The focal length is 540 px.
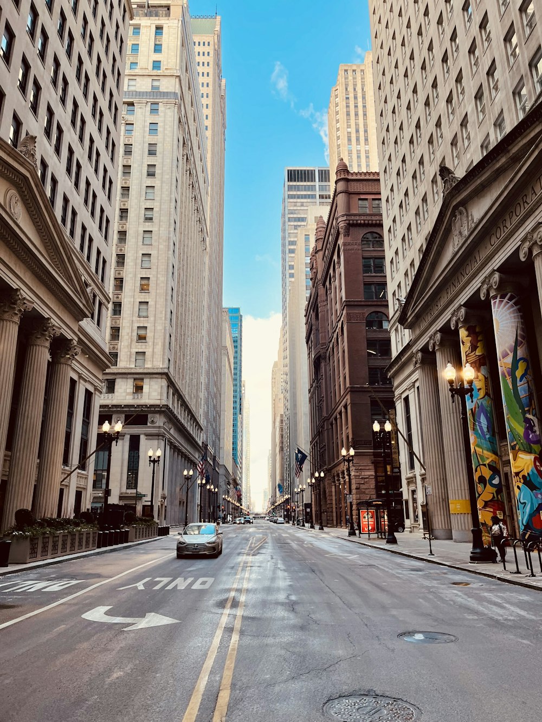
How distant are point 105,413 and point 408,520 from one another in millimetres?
39789

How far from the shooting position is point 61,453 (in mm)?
35500

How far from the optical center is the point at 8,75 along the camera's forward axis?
2716cm

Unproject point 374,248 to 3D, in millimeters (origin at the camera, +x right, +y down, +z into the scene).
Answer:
(14172, -15319, 73438)

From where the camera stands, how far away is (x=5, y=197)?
1017 inches

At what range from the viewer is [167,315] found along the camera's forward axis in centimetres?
7481

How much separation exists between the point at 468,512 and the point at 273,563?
46.4 feet

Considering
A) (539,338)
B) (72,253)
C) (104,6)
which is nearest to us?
(539,338)

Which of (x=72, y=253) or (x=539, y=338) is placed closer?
(x=539, y=338)

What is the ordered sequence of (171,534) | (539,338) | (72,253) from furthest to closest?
1. (171,534)
2. (72,253)
3. (539,338)

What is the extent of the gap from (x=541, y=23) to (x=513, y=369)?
46.4ft

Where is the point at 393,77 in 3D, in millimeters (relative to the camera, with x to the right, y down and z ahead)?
(10830, -25165, 47656)

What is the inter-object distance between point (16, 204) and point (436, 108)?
2683 centimetres

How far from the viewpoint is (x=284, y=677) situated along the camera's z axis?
6.65m

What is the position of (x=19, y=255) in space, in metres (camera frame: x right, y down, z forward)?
(-12.69, -5.34, 27.17)

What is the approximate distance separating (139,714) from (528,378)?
2115 cm

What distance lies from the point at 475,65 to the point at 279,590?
95.5 ft

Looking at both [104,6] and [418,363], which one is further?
[104,6]

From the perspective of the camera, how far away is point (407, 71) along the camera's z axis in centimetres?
4284

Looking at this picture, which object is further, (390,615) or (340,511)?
(340,511)

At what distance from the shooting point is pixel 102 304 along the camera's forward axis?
4819 cm

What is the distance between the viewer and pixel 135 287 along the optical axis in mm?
75062

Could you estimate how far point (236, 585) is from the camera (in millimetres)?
15109
